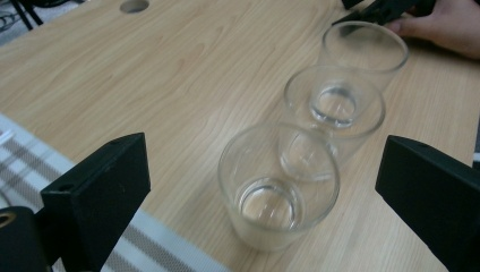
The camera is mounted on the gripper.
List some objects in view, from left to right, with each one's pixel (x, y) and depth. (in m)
- clear glass cup: [5, 136]; 0.257 m
- striped cloth: [27, 164]; 0.250 m

